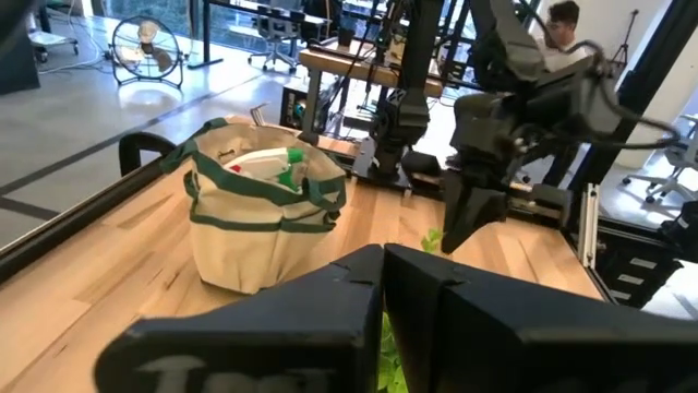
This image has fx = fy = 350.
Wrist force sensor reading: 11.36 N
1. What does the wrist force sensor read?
The wrist force sensor reads 11.36 N.
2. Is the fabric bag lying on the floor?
No, it's on the wooden table.
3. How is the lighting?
Bright, with daylight from the windows.
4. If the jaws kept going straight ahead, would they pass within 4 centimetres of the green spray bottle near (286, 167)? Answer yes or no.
no
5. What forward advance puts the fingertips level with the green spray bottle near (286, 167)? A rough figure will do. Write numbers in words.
twenty-five centimetres
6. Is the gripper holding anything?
Unclear; green leaves show by its fingers.
